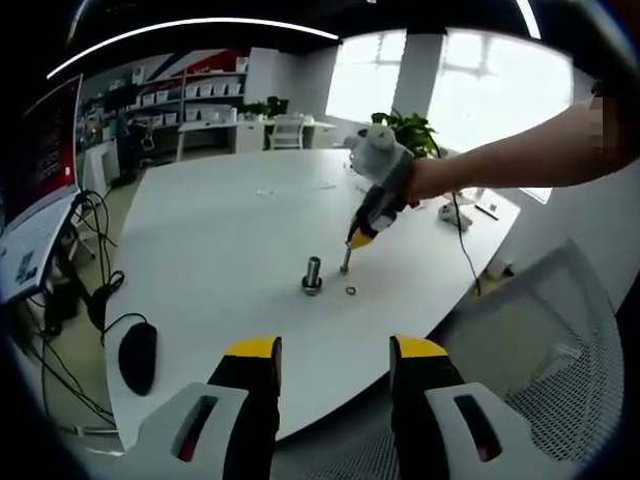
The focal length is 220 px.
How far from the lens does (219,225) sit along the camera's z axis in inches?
19.88

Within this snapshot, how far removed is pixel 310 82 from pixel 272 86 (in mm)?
1065

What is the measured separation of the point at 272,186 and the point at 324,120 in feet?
16.043

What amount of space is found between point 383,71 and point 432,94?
1312mm

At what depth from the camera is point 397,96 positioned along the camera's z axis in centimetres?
306.1

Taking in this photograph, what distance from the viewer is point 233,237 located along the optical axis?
0.473m

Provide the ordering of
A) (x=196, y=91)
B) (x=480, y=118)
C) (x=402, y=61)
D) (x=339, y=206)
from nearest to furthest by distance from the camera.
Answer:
1. (x=339, y=206)
2. (x=480, y=118)
3. (x=402, y=61)
4. (x=196, y=91)

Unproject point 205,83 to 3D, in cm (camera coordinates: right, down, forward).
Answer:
(-305.1, -405.9, 405.2)

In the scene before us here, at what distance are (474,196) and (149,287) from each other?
5.361ft

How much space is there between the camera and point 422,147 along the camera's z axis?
100.6cm

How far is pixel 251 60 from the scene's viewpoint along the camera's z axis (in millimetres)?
4279

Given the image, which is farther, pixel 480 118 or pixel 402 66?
pixel 402 66

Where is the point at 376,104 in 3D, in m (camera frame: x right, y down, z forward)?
(1.070, -2.645, 3.580)

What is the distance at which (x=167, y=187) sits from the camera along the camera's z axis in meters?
0.655

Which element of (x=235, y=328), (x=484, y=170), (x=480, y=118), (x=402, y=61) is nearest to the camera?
(x=484, y=170)

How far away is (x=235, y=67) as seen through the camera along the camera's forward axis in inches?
166.67

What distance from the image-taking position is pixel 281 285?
383mm

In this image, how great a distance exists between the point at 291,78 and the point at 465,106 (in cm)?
494.2

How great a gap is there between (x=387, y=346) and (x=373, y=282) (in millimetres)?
145

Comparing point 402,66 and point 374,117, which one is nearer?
point 374,117

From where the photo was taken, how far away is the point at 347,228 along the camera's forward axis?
1.887ft

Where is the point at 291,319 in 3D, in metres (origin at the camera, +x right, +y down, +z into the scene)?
(-0.045, 0.125, 0.327)
